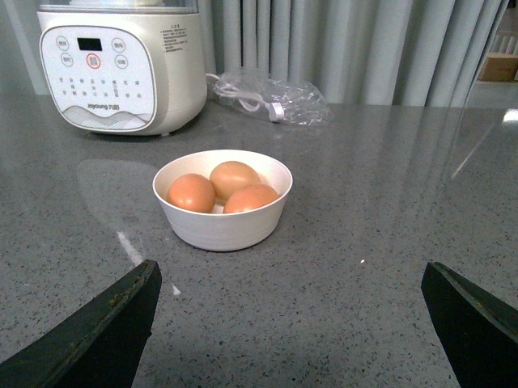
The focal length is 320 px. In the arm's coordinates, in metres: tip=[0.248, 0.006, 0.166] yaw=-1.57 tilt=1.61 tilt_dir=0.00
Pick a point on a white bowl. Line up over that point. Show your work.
White bowl: at (214, 230)
Where the gripper would land: below the image
Offset right in the image ≈ -0.042 m
Offset up in the image ≈ 0.124 m
Image right, in the arm's axes = (cos(yaw), sin(yaw)) = (cos(-1.57), sin(-1.57)) = (0.001, -1.000)
Image up, in the arm's axes = (-sin(yaw), cos(yaw)) = (1.000, 0.001)
Move = offset right · image right + offset up · image up = -0.042 · (0.001, -1.000) + 0.124 · (1.000, 0.001) = (0.124, 0.042) m
Target = tip + move = (0.248, 0.006) + (0.124, 0.042) = (0.372, 0.048) m
Distance to move = √(0.124² + 0.042²) = 0.131 m
Already lined up (within 0.02 m)? 0.131 ≥ 0.02, so no
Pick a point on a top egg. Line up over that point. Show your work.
Top egg: at (231, 175)
Where the gripper would land: below the image
Offset right in the image ≈ -0.035 m
Offset up in the image ≈ 0.193 m
Image right, in the arm's axes = (cos(yaw), sin(yaw)) = (cos(-1.57), sin(-1.57)) = (0.001, -1.000)
Image up, in the arm's axes = (-sin(yaw), cos(yaw)) = (1.000, 0.001)
Move = offset right · image right + offset up · image up = -0.035 · (0.001, -1.000) + 0.193 · (1.000, 0.001) = (0.193, 0.035) m
Target = tip + move = (0.248, 0.006) + (0.193, 0.035) = (0.441, 0.041) m
Distance to move = √(0.193² + 0.035²) = 0.196 m
Already lined up (within 0.02 m)? 0.196 ≥ 0.02, so no
